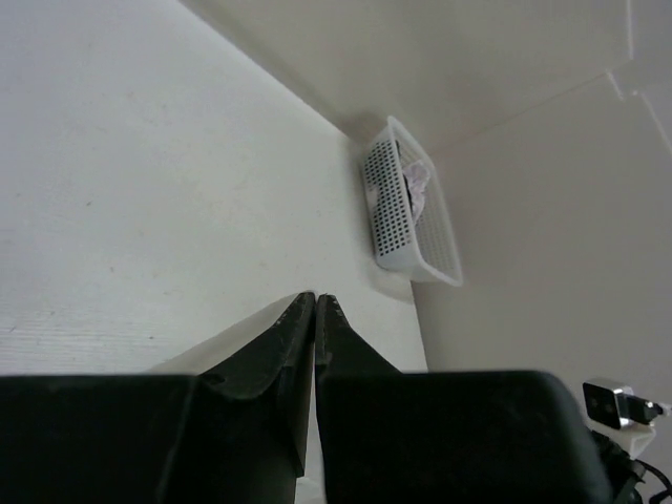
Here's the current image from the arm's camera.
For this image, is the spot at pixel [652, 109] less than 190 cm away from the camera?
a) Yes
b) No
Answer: a) Yes
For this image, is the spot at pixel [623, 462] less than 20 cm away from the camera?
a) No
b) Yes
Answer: a) No
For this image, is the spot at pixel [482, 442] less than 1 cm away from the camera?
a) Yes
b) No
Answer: b) No
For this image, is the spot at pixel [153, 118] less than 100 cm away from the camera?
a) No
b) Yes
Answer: b) Yes
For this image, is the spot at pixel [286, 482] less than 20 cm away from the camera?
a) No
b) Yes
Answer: b) Yes
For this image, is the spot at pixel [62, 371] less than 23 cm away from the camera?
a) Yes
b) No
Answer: b) No
